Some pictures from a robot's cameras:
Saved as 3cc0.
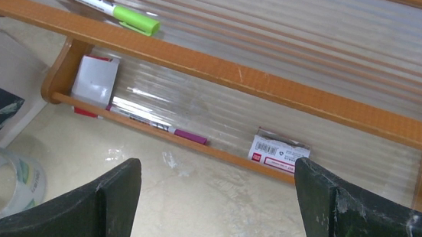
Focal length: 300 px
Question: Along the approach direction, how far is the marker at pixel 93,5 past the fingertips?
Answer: About 17.0 cm.

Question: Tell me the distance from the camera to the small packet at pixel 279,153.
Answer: About 36.2 cm.

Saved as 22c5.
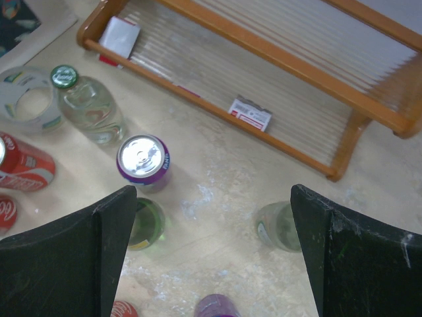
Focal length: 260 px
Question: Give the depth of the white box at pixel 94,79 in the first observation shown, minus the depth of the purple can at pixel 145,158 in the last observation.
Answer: 9.4 cm.

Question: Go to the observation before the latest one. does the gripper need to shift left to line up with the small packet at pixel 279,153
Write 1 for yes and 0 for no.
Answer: 0

